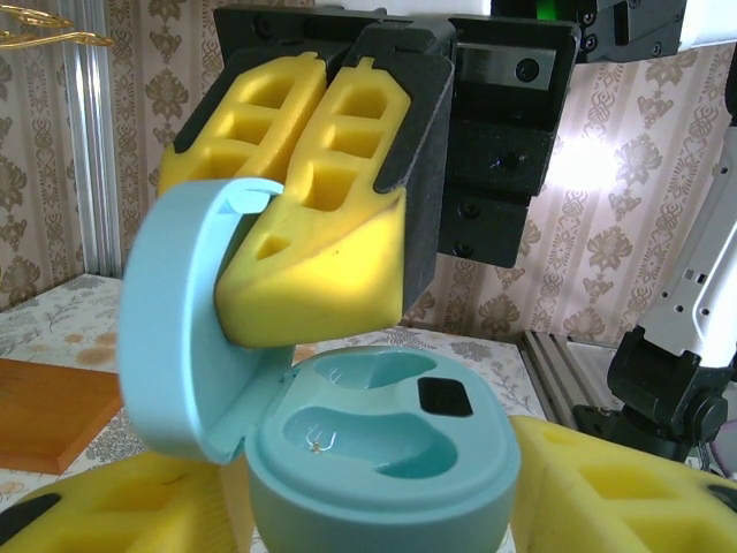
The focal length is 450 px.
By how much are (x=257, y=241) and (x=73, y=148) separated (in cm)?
77.9

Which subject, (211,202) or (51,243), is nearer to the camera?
(211,202)

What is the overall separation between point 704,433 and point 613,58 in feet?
1.10

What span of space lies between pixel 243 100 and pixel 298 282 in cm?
5.2

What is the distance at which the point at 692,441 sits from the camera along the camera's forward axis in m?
0.38

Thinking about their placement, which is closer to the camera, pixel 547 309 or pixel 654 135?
pixel 654 135

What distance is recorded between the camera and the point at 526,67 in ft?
0.38

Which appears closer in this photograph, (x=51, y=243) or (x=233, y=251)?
(x=233, y=251)

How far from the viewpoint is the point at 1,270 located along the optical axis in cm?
59.5

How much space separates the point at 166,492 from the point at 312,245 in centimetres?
4.2

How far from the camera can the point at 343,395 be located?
0.07m

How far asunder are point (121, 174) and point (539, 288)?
707 millimetres

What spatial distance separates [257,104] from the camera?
0.10 meters

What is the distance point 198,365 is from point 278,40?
9.9 centimetres

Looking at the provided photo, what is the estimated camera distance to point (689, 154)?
2.081 feet

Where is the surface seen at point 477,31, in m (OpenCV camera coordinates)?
(0.027, -0.064, 0.117)

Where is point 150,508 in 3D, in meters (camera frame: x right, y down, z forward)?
(-0.031, 0.032, 0.061)

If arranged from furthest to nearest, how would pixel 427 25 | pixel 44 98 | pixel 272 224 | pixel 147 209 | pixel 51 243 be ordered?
pixel 147 209, pixel 51 243, pixel 44 98, pixel 427 25, pixel 272 224

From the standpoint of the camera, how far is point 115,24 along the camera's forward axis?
65.5 centimetres

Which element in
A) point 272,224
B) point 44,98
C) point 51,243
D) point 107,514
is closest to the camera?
point 107,514

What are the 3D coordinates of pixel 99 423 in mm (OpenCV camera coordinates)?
(-252, 135, 410)

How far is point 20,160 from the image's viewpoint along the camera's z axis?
1.964ft

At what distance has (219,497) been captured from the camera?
0.07 m
